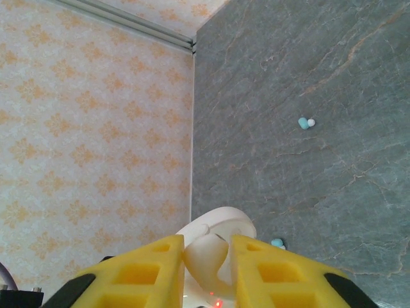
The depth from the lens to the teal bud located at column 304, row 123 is 41.5 cm.
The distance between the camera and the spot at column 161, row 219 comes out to 74.3 cm.
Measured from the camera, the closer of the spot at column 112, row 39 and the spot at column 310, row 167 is the spot at column 310, row 167.
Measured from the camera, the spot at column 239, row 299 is 7.3 cm away.
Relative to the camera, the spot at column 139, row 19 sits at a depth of 73.8 cm.
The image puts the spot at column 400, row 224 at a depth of 30.4 cm.
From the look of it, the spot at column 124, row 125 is 70.9 cm from the camera.
